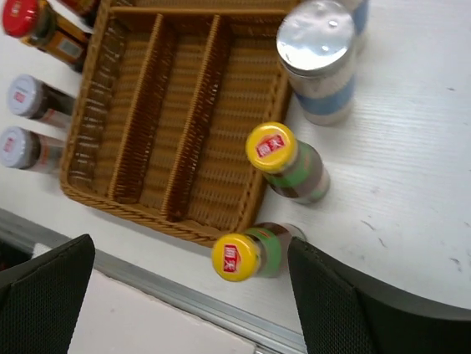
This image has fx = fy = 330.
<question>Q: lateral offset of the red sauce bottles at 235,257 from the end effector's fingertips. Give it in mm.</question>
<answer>right 27</answer>
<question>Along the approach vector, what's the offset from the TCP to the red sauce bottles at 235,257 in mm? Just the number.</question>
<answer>31</answer>
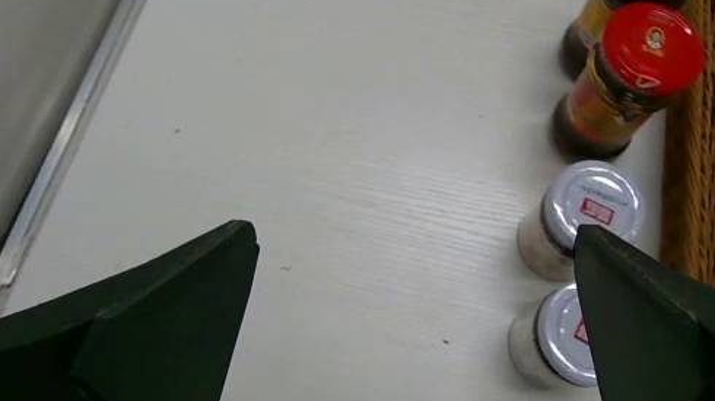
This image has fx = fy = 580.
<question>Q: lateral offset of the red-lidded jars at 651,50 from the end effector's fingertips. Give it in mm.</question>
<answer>right 139</answer>
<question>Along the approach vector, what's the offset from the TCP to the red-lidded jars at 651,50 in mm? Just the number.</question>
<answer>200</answer>
